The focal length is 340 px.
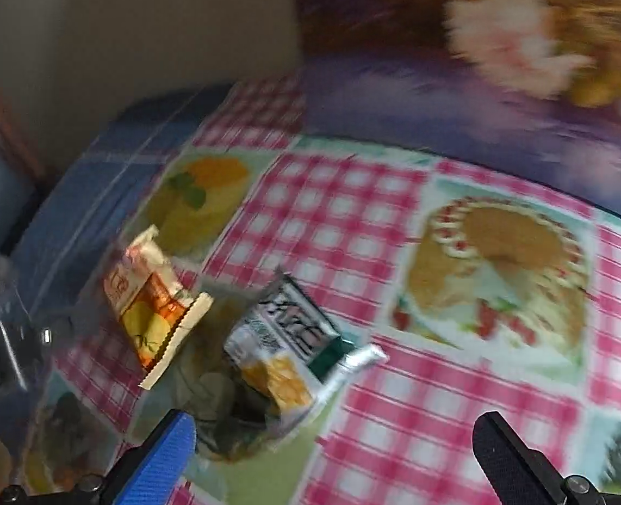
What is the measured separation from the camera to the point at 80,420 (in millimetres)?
187

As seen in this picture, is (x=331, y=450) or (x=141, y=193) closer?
(x=331, y=450)

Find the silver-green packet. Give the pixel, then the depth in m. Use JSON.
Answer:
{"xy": [292, 349], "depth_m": 0.148}

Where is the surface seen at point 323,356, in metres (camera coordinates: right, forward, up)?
(0.006, 0.142, -0.046)

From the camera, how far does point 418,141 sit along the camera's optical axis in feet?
0.759

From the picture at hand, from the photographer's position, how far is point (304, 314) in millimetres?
156

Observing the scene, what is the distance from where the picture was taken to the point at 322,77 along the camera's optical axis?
235 mm

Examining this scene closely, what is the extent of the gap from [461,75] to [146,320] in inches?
9.78

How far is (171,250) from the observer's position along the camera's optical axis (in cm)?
24.7

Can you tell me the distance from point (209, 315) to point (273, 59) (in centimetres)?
31.1

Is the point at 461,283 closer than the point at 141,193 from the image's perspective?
Yes

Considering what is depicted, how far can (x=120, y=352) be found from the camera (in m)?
0.209

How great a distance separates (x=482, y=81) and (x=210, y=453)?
0.916ft

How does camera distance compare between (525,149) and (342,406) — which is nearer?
(342,406)

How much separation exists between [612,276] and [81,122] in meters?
0.975

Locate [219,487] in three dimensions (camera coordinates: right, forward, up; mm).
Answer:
(-52, 142, -123)

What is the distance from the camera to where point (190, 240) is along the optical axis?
0.810 feet

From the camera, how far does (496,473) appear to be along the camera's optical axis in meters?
0.072
